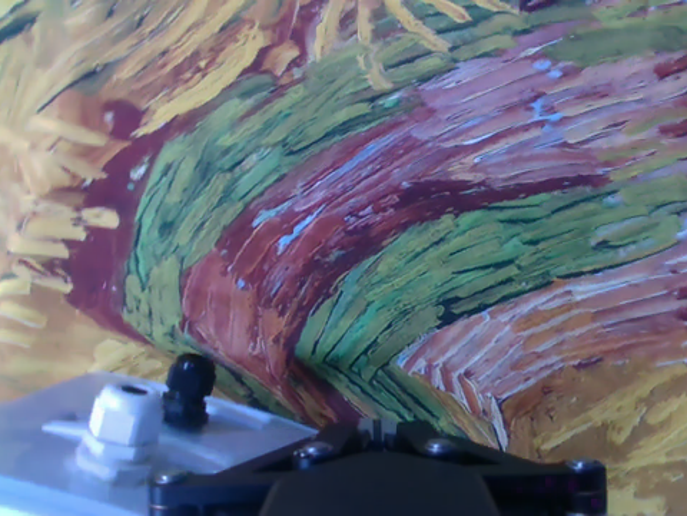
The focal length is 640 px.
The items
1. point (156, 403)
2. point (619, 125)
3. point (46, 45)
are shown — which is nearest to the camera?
point (156, 403)

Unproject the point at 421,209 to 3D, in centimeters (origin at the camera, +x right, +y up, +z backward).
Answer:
(5.2, 3.2, -42.7)

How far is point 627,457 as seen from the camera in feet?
1.34

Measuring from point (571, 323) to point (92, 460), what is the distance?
0.29m

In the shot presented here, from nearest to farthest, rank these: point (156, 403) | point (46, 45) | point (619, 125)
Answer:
point (156, 403)
point (619, 125)
point (46, 45)

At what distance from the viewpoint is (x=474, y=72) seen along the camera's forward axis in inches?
16.70

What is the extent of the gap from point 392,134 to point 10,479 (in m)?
0.29

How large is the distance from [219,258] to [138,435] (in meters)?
0.17

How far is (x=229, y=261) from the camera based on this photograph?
17.25 inches

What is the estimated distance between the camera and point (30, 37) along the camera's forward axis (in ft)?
1.46

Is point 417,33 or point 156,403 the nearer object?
point 156,403

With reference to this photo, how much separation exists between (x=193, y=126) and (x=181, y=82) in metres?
0.03

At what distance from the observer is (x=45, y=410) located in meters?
0.34

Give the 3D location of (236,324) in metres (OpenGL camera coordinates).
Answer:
(-0.071, -0.044, -0.437)

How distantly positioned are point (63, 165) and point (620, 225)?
37.0 centimetres

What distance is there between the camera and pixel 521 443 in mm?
415

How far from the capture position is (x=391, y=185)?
0.43 meters

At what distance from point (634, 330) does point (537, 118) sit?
0.15 m

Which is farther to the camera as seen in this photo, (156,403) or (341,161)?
(341,161)

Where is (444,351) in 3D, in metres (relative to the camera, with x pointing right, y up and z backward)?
(0.066, -0.062, -0.422)

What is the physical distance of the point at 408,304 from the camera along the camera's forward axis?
16.76 inches

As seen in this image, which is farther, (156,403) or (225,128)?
(225,128)

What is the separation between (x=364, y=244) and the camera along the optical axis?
430 mm
